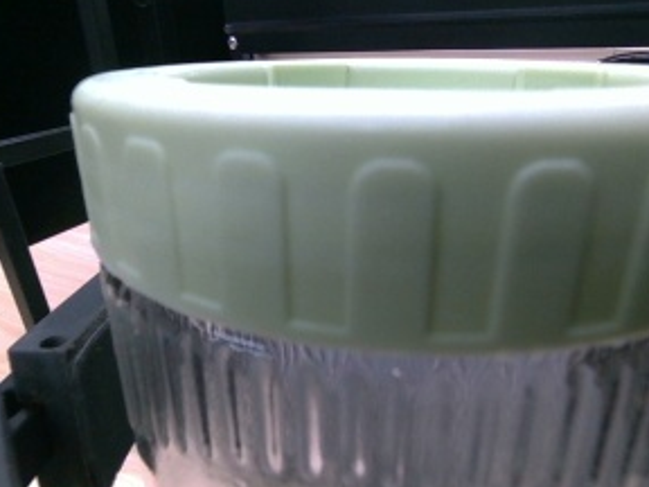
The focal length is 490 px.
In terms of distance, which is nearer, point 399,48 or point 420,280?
point 420,280

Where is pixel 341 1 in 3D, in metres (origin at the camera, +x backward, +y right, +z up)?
(-0.299, 0.011, 0.150)

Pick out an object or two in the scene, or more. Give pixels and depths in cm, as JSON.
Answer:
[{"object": "pale green lid", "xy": [433, 195], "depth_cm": 3.8}]

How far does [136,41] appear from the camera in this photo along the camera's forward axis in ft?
4.69

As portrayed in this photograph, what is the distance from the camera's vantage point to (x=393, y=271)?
41 millimetres

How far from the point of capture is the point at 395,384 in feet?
0.15

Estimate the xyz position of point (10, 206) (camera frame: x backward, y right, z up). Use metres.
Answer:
(-0.227, -0.145, 0.017)

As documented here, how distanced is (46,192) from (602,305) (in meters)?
1.47

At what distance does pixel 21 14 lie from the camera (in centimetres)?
118.5

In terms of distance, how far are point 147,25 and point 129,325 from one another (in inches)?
62.45

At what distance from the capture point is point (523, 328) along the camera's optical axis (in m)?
0.04

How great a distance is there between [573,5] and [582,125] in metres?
0.26

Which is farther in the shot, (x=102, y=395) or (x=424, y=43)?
(x=424, y=43)

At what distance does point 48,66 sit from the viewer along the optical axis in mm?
1265

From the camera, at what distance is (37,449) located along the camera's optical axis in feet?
0.22

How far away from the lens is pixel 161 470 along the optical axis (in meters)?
0.07

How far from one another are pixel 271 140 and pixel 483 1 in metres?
0.28

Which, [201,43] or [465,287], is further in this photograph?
[201,43]
